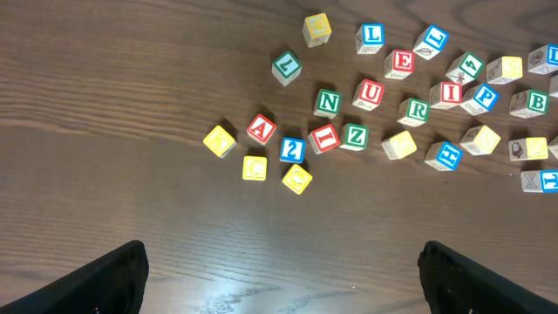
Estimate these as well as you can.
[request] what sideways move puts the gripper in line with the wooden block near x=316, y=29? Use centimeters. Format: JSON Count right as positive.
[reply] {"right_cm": 4.9}
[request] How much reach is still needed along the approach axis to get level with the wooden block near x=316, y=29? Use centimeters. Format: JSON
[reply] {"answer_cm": 35.4}
